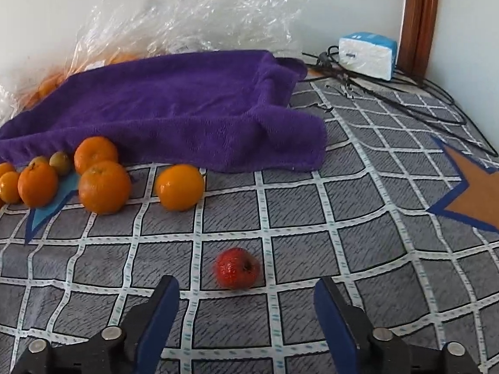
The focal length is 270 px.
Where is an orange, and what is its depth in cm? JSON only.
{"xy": [180, 186], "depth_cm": 16.7}
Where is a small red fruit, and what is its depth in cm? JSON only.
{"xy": [238, 268], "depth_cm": 13.3}
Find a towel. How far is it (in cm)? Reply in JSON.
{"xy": [218, 92], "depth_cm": 29.4}
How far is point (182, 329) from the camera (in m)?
0.121
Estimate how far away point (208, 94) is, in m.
0.291
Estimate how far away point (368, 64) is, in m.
0.340
